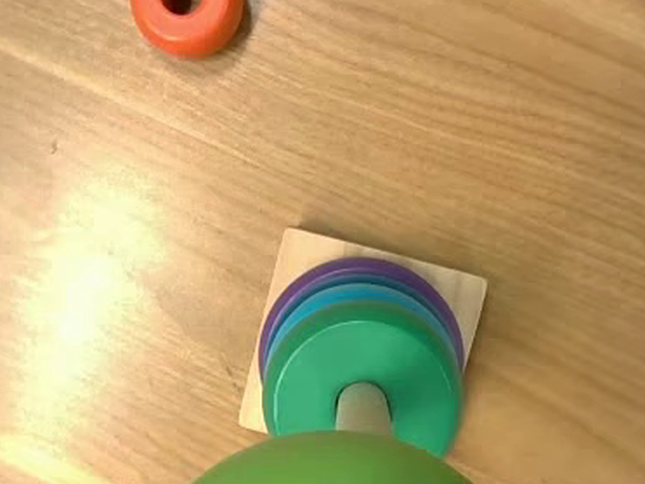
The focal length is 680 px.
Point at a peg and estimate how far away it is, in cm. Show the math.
Pixel: (361, 410)
Opposite edges: (337, 408), (387, 408)
Size in pixels = 387 - 337 = 50 px
Real size ≈ 1.3 cm
Depth = focal length * real size / size in pixels = 680 * 1.3 / 50 = 17.7 cm
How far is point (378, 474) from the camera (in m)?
0.079
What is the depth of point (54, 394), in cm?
29.8
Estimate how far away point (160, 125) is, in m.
0.283
